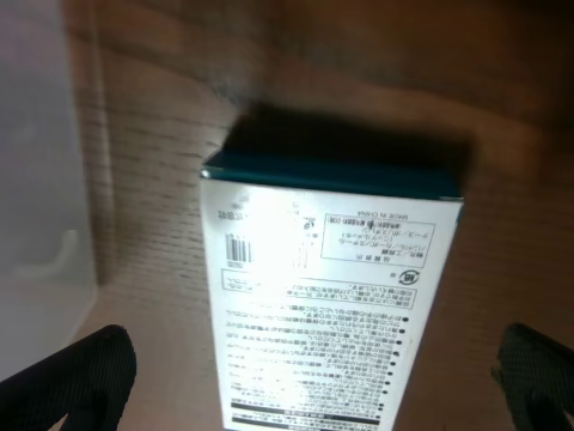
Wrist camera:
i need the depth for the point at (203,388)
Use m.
0.202 meters
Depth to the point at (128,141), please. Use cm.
13.4 centimeters
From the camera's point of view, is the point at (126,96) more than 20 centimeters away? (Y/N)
N
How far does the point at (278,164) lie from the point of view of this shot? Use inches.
4.8 inches
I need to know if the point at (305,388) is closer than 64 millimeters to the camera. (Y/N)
N
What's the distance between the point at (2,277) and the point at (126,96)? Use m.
0.112 meters
